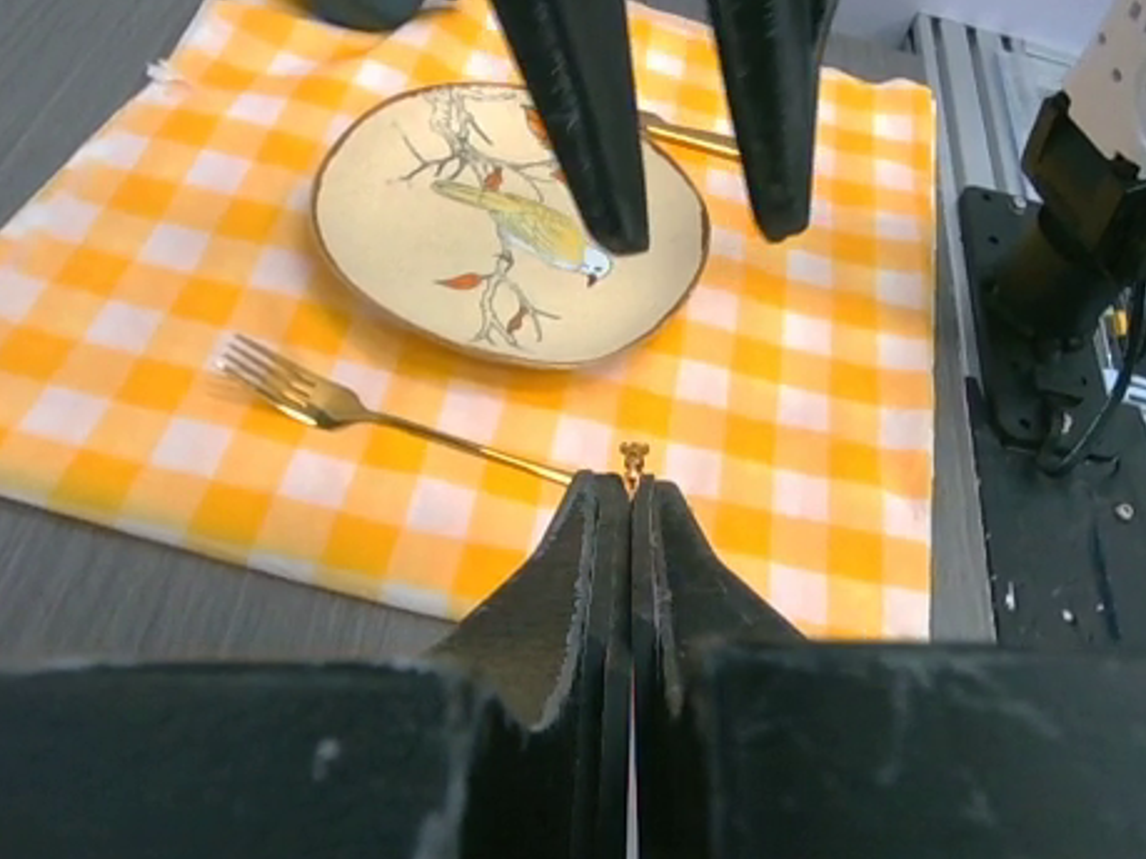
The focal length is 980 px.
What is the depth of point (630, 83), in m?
0.150
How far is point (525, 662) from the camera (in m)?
0.078
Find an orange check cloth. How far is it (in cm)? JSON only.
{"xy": [51, 383], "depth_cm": 40.1}
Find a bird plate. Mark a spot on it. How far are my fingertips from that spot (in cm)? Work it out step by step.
Where the fingertips would meet: at (626, 495), depth ≈ 14.9 cm
Bird plate: at (443, 208), depth ≈ 50.5 cm
Ahead = object depth − fingertip depth = 50.5 − 14.9 = 35.6 cm
Right of the fingertips ≈ -10.3 cm
Down from the fingertips ≈ -10.4 cm
Distance = √(ahead² + right² + down²) = √(35.6² + (-10.3)² + (-10.4)²) = 38.5 cm
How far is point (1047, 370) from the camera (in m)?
0.529
